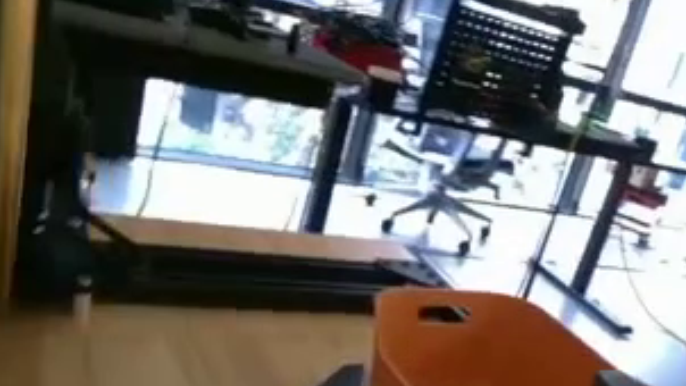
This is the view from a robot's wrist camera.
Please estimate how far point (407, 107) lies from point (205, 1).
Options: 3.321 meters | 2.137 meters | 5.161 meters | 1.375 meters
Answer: 1.375 meters
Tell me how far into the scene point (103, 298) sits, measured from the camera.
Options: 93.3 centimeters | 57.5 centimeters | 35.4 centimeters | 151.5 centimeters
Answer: 57.5 centimeters
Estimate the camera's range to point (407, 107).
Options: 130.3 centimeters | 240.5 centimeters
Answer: 240.5 centimeters
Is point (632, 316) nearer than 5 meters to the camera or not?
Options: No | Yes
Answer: Yes
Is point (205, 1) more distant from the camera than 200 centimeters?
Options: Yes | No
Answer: No
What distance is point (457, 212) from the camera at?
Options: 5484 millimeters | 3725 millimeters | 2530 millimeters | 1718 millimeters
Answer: 3725 millimeters
